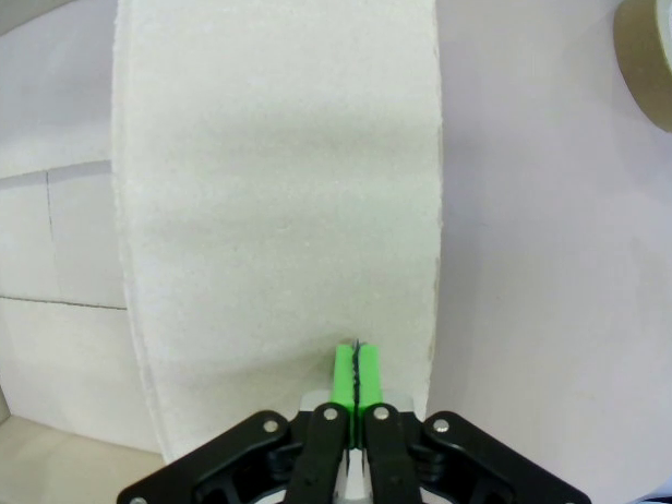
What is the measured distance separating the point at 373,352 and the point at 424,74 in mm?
93

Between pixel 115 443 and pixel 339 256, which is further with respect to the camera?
pixel 115 443

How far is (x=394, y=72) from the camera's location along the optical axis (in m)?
0.113

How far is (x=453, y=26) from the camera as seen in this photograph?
7.59 inches

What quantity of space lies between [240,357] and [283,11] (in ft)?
0.379

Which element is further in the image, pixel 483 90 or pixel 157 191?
pixel 483 90

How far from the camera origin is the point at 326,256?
124 mm

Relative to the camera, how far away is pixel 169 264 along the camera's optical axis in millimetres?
120

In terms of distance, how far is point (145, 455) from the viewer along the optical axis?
0.249 meters

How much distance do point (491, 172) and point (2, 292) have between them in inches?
14.51

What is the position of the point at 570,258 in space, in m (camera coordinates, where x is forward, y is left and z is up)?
(0.218, -0.150, -0.003)

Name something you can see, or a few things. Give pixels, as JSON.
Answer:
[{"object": "brown tape roll", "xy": [654, 55]}]

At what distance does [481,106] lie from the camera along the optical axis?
0.664ft

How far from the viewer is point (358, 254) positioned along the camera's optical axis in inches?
4.94

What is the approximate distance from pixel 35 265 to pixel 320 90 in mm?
250

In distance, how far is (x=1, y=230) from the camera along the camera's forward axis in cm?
22.0

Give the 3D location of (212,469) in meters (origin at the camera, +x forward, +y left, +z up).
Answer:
(0.078, 0.029, -0.051)

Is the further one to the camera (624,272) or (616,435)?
(616,435)
